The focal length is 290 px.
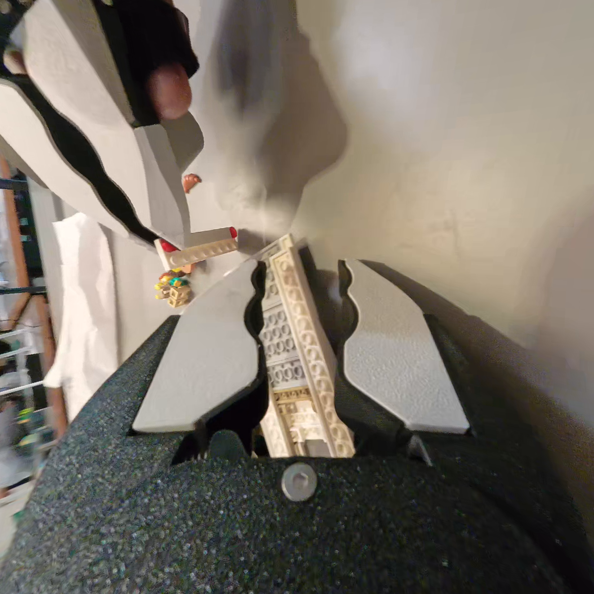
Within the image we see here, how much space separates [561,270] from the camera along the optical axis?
9.6 cm

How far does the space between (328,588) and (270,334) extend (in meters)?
0.142

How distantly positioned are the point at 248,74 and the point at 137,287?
9.11 inches

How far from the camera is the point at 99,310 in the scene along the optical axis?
1.104ft

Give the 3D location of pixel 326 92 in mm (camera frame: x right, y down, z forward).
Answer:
(15, -105, 143)

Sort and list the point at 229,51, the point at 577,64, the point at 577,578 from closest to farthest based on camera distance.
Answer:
the point at 577,578 → the point at 577,64 → the point at 229,51

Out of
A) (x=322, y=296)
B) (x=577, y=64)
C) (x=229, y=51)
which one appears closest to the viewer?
(x=577, y=64)

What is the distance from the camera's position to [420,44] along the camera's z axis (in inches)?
4.45

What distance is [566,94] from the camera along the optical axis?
0.291 feet

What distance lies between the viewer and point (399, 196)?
0.416ft

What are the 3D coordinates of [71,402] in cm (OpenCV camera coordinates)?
(-36.9, 17.1, 49.1)

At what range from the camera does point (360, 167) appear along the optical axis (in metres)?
0.137

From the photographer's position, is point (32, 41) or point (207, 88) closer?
point (32, 41)

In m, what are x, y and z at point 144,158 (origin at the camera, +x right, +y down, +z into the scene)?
(-0.059, -0.054, 0.111)

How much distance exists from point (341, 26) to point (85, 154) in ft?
0.435

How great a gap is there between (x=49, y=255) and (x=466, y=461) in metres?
0.693

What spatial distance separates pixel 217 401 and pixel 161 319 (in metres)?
0.243

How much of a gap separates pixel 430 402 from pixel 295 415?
0.117m

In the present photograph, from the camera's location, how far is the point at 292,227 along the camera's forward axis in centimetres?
16.8

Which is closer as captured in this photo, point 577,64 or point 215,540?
point 215,540

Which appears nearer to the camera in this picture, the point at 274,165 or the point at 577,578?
the point at 577,578

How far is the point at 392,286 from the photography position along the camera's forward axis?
106 mm

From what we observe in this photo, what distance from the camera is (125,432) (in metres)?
0.063
